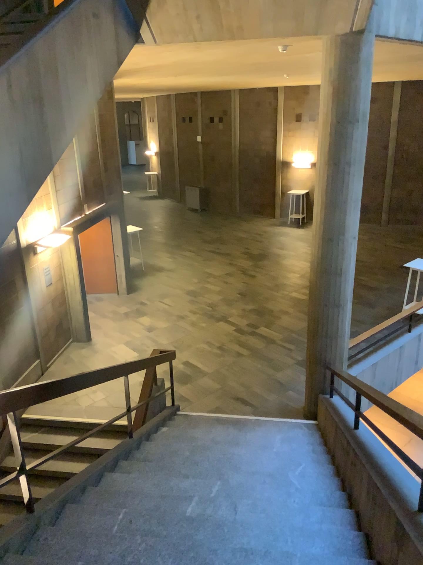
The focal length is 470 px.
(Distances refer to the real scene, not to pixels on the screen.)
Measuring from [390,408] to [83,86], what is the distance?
3330mm

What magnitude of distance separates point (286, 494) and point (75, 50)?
371cm

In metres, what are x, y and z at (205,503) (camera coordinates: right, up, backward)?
(-0.04, -1.56, -3.22)

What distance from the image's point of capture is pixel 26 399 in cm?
260

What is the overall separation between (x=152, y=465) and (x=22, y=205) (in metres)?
2.41

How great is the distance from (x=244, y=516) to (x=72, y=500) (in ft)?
3.85

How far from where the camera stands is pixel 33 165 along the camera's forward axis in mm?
2980

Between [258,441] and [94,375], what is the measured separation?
7.29ft

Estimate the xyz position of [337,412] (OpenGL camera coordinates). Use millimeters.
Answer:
(1147, -1235, -4234)

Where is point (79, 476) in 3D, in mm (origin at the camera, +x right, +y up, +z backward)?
(-959, -1462, -3412)

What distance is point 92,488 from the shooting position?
3.41m

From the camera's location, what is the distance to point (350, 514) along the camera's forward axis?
10.3ft

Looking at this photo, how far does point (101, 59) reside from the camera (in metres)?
4.25

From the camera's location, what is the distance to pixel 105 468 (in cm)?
381

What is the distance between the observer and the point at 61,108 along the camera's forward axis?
3381mm

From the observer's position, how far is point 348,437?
3707 mm

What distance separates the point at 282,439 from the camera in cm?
493
